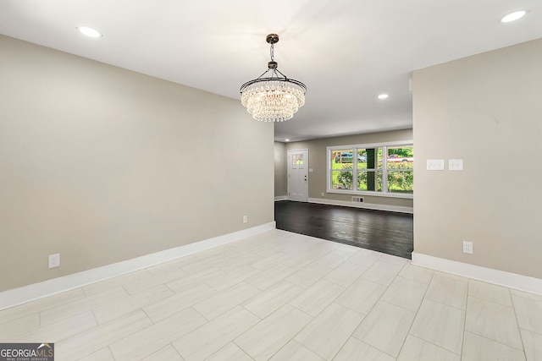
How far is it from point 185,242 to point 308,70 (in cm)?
287

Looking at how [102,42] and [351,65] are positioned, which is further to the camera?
[351,65]

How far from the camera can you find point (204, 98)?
10.9ft

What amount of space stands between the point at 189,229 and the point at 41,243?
4.87ft

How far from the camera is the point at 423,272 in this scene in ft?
8.26

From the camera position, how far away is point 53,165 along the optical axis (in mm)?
2154

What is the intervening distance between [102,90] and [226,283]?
2.55 metres

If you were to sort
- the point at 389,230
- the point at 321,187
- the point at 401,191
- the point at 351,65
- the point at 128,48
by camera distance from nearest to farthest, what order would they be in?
the point at 128,48, the point at 351,65, the point at 389,230, the point at 401,191, the point at 321,187

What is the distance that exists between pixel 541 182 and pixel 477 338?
5.45ft

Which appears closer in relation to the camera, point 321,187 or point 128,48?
point 128,48

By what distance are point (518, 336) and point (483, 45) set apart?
2.56 metres

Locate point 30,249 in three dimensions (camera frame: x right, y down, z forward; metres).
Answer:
(-2.28, 0.66, 2.04)

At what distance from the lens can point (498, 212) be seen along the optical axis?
2.24 m

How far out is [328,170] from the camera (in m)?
7.64

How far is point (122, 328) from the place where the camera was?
5.43 ft

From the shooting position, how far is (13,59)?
6.44ft

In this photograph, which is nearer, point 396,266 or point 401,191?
point 396,266

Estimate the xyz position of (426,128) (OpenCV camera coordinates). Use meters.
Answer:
(1.90, -0.64, 2.63)

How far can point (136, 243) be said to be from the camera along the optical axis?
2680mm

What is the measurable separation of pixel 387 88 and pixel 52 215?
446 centimetres

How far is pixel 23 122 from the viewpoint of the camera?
200 cm

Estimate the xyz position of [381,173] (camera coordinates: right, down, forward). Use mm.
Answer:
(3453, -212, 6723)

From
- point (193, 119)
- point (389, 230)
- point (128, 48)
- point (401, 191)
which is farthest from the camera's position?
point (401, 191)
